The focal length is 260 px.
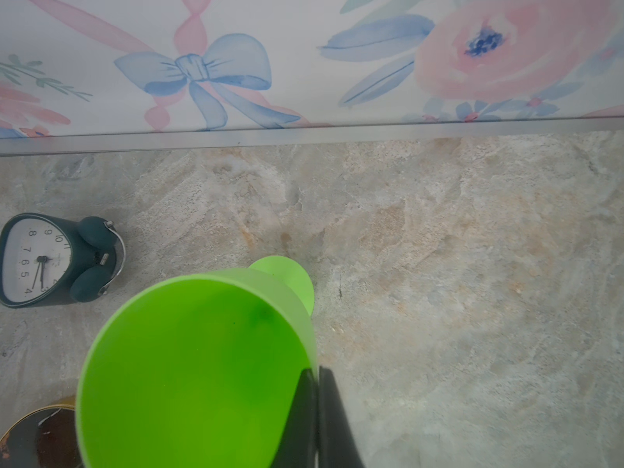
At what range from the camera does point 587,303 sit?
251mm

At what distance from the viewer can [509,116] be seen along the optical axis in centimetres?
29.9

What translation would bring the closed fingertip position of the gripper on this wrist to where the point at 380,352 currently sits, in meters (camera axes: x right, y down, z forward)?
(0.068, 0.062, 0.170)

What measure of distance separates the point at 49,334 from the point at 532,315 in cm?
51.8

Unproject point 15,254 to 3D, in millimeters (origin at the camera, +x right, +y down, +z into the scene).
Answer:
(-289, 19, 259)

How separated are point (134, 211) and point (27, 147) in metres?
0.178

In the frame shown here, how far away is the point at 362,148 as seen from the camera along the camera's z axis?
0.295 metres

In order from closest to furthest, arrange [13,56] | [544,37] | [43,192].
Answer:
[544,37] → [13,56] → [43,192]

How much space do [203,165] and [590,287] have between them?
424 millimetres

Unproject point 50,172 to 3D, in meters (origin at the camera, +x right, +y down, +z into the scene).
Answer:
(-0.326, -0.072, 0.331)

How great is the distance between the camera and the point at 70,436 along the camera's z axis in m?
0.262

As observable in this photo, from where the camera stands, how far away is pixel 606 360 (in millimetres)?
242

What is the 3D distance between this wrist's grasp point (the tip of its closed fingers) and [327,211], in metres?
0.209

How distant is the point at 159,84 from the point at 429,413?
0.403 meters

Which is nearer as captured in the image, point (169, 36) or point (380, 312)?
point (169, 36)

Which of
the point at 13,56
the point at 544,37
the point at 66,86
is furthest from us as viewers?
the point at 66,86

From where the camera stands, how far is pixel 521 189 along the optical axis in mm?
271

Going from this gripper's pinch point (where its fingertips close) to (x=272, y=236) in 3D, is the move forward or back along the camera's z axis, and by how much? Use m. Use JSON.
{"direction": "forward", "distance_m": 0.197}

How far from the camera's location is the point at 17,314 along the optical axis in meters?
0.309

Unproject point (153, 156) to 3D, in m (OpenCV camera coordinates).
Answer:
(-0.191, -0.088, 0.321)

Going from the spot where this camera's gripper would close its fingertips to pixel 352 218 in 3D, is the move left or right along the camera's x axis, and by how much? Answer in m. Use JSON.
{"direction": "right", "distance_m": 0.043}

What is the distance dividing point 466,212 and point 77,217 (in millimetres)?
445

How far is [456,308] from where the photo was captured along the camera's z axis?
0.262 meters

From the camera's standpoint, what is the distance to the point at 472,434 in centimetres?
24.5

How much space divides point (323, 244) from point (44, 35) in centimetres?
28.7

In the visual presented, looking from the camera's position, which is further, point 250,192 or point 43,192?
point 43,192
